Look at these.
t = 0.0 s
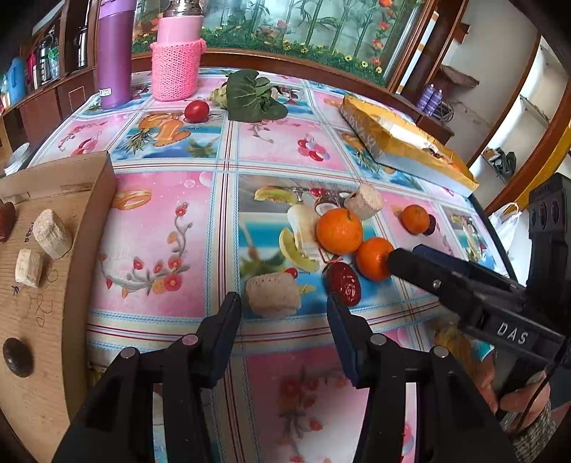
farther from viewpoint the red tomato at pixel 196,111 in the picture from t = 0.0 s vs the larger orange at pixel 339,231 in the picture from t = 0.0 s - the red tomato
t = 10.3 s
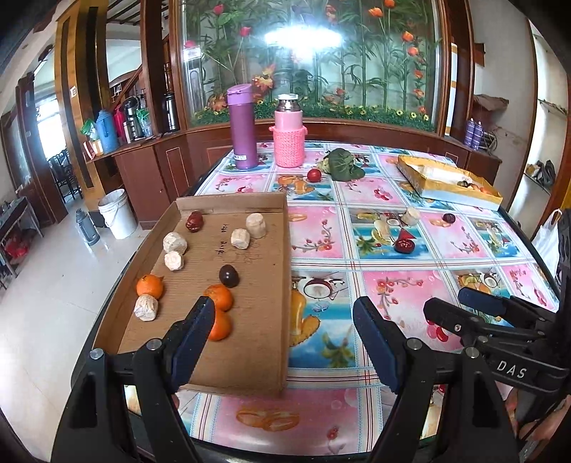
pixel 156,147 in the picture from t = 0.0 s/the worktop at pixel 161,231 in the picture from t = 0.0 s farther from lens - pixel 156,147 in the picture from t = 0.0 s
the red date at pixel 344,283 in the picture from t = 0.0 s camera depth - 135 mm
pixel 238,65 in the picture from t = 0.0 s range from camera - 838 mm
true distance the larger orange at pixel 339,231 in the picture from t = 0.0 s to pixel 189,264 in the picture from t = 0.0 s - 103 mm
